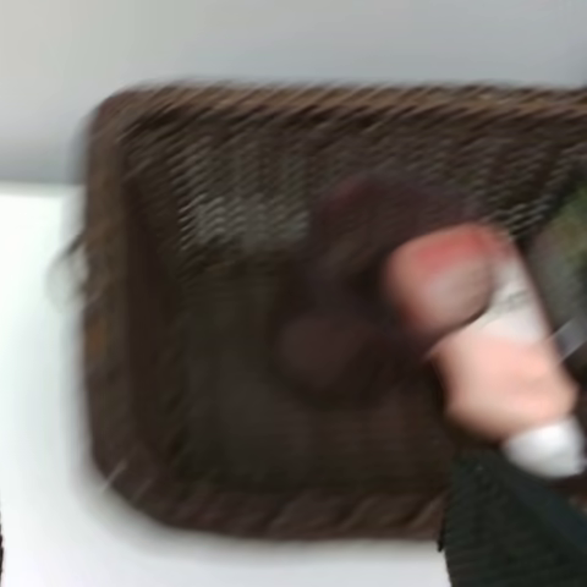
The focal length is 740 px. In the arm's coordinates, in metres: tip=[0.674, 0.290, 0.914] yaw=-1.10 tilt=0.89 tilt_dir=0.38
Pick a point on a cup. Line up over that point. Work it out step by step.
Cup: at (355, 280)
Where the gripper would land: below the picture
Gap right in the picture ≈ 0.096 m
Gap up in the picture ≈ 0.149 m
Picture right, in the arm's axes = (cos(yaw), sin(yaw)) = (cos(-1.10), sin(-1.10)) = (0.454, -0.891)
Picture up, in the arm's axes = (-sin(yaw), cos(yaw)) = (0.891, 0.454)
Move = gap right * picture right + gap up * picture up = 0.096 * (0.454, -0.891) + 0.149 * (0.891, 0.454) = (0.176, -0.018) m
Target = tip + move = (0.674, 0.290) + (0.176, -0.018) = (0.850, 0.272) m
Distance to move = sqrt(0.176^2 + (-0.018)^2) = 0.177 m
Already lined up (within 0.02 m)? 0.177 >= 0.02, so no
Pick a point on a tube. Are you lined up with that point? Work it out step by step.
Tube: at (489, 343)
Where the gripper would land: below the picture
Gap right in the picture ≈ 0.143 m
Gap up in the picture ≈ 0.104 m
Picture right, in the arm's axes = (cos(yaw), sin(yaw)) = (cos(-1.10), sin(-1.10)) = (0.454, -0.891)
Picture up, in the arm's axes = (-sin(yaw), cos(yaw)) = (0.891, 0.454)
Move = gap right * picture right + gap up * picture up = 0.143 * (0.454, -0.891) + 0.104 * (0.891, 0.454) = (0.158, -0.080) m
Target = tip + move = (0.674, 0.290) + (0.158, -0.080) = (0.832, 0.210) m
Distance to move = sqrt(0.158^2 + (-0.080)^2) = 0.177 m
Lined up (within 0.02 m)? 0.177 >= 0.02, so no
